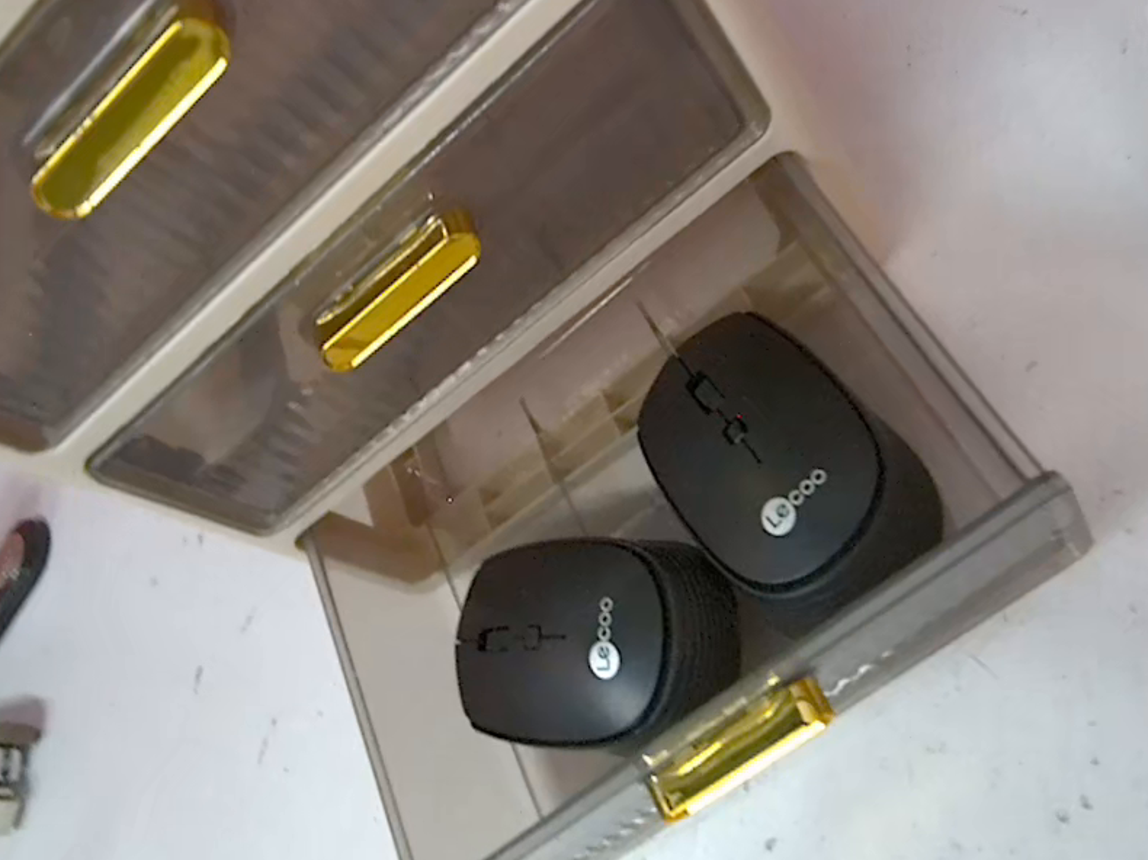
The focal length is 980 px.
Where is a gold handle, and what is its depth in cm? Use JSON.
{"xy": [173, 70], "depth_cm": 18.8}
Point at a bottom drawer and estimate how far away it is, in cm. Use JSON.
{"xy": [455, 506], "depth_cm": 37.3}
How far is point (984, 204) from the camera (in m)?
0.311
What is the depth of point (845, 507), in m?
0.261
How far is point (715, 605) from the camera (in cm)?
28.9
